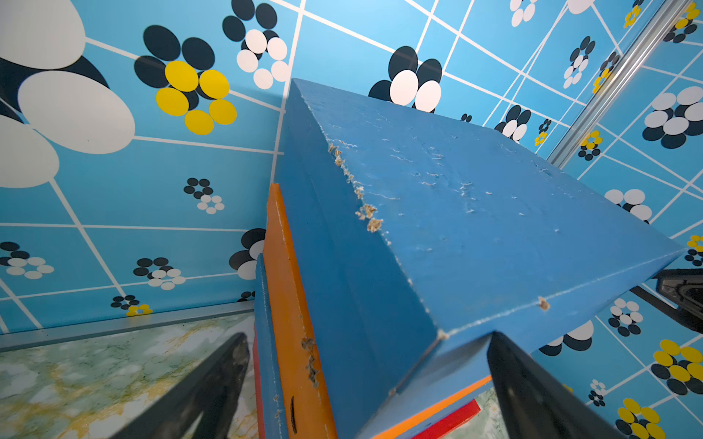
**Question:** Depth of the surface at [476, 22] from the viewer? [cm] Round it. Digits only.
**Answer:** 41

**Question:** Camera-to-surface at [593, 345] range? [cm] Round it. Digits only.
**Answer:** 65

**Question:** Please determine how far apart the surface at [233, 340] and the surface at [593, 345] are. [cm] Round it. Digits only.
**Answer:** 92

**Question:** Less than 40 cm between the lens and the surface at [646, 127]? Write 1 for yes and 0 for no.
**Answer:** 0

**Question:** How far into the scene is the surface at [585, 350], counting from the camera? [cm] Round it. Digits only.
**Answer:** 67

